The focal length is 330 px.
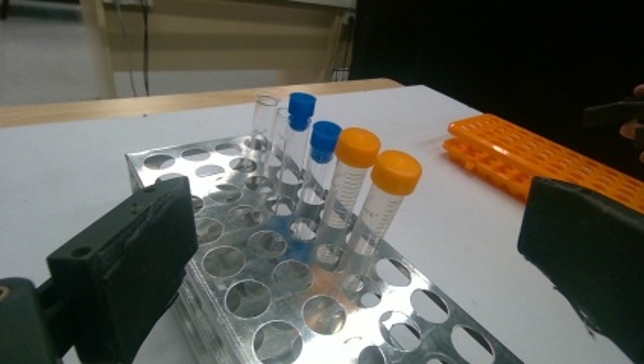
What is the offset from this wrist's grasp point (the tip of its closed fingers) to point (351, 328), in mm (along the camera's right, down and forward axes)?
(3, 60, 28)

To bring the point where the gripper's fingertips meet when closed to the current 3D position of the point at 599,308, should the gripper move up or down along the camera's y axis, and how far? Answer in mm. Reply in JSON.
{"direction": "down", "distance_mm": 26}

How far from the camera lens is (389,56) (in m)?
1.567

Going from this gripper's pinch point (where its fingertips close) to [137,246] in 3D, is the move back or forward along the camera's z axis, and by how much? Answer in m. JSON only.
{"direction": "back", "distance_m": 0.048}

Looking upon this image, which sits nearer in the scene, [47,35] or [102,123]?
[102,123]

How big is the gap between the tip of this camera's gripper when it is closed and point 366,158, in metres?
0.048

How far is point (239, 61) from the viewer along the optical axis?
1679 mm

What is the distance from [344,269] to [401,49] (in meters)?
1.584

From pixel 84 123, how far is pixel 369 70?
1.422 meters

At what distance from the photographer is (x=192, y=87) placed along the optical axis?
2.141 metres

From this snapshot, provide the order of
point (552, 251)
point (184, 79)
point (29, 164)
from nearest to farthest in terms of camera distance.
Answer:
1. point (552, 251)
2. point (29, 164)
3. point (184, 79)

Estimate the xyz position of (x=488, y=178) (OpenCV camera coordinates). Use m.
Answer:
(0.216, -0.005, 0.427)

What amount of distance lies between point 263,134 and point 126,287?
182mm

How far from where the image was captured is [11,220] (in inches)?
9.43

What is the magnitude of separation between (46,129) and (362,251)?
1.191 ft

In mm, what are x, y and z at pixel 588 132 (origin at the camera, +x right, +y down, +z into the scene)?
(814, -151, 997)

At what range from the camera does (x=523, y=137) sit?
0.454 meters

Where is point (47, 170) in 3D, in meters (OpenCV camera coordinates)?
(-0.244, -0.010, 0.291)

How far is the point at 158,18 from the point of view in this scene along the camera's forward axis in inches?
53.32

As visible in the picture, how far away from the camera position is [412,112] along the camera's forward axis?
59.2 centimetres

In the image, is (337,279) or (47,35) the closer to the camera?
(337,279)

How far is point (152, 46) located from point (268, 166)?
1.472 meters

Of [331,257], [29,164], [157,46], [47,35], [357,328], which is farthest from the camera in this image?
[47,35]

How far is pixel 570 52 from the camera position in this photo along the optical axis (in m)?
1.003

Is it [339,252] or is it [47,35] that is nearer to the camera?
[339,252]

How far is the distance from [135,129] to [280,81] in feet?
6.036

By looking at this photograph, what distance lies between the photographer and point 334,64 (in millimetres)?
1981
